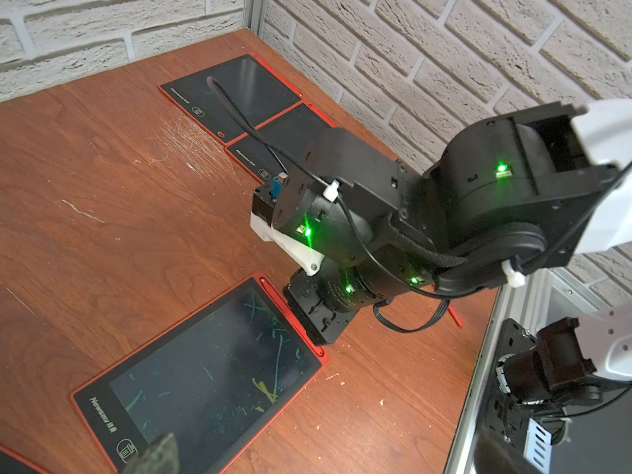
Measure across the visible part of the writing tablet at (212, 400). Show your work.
Real size ≈ 14.2 cm
Opposite edges: (161, 333), (247, 445)
Apparent size = √((247 − 161)² + (445 − 333)²) = 141 px
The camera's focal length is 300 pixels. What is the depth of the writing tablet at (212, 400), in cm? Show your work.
Depth = focal length × real size ÷ apparent size = 300 × 14.2 ÷ 141 = 30.2 cm
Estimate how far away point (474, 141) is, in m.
0.178
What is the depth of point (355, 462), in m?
0.336
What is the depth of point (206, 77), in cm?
51.9
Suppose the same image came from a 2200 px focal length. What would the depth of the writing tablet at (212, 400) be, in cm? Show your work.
Depth = focal length × real size ÷ apparent size = 2200 × 14.2 ÷ 141 = 221.6 cm
